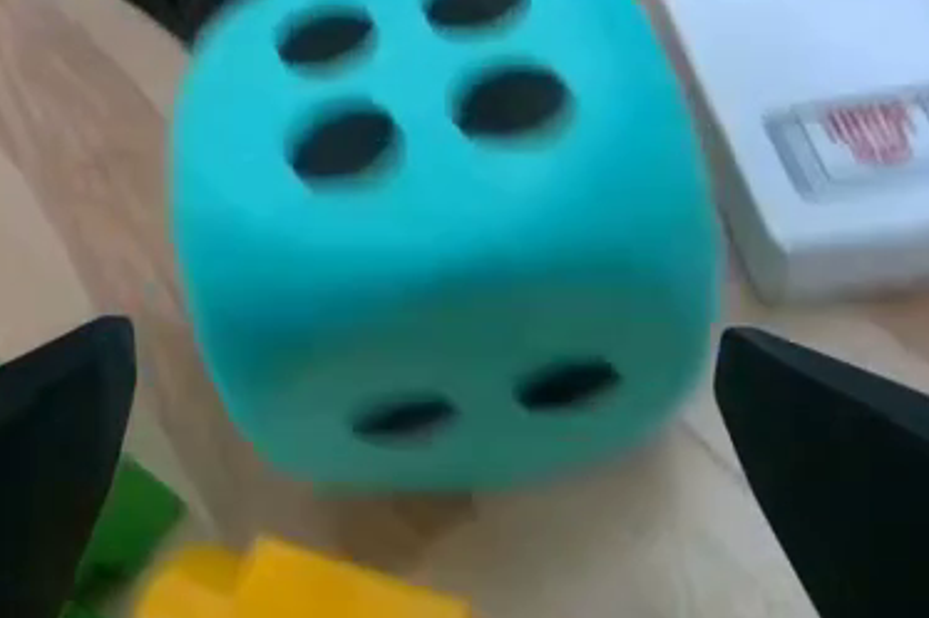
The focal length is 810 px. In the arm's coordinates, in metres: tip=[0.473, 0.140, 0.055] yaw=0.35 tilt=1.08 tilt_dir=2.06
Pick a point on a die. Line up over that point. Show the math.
Die: pixel (443, 224)
Where the gripper would land: (430, 353)
Gap right in the picture ≈ 0.005 m
Gap up in the picture ≈ 0.006 m
Picture right, in the arm's axes = (cos(yaw), sin(yaw)) = (cos(0.35), sin(0.35)) = (0.939, 0.343)
Picture up, in the arm's axes = (-sin(yaw), cos(yaw)) = (-0.343, 0.939)
Move = gap right × picture right + gap up × picture up = 0.005 × (0.939, 0.343) + 0.006 × (-0.343, 0.939) = (0.003, 0.007) m
Goal = tip + move = (0.473, 0.140) + (0.003, 0.007) = (0.476, 0.147) m
Length of the move = √(0.003² + 0.007²) = 0.008 m
Already lined up (within 0.02 m)? 0.008 < 0.02, so yes
